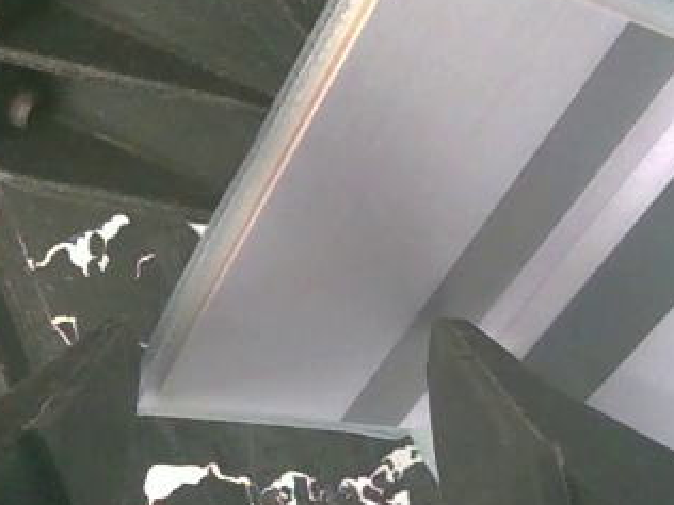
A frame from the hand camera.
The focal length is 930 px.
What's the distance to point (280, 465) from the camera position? Point (280, 465) is at a depth of 21.7 cm.
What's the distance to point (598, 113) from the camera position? Point (598, 113) is at a depth of 13.1 cm.
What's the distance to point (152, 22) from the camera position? Point (152, 22) is at a depth of 13.4 cm.
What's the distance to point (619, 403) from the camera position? Point (619, 403) is at a depth of 14.4 cm.
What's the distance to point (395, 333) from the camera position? Point (395, 333) is at a depth of 15.3 cm.
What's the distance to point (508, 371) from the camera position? Point (508, 371) is at a depth of 11.6 cm.
